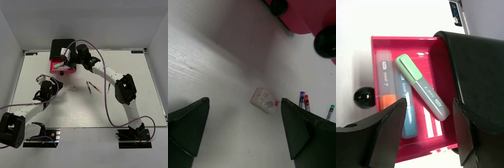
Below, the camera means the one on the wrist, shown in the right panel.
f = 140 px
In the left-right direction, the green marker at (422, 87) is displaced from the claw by 0.012m left.
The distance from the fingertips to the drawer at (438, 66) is 0.094m.
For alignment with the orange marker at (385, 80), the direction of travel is left.
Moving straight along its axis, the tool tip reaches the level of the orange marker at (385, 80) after 0.038m.
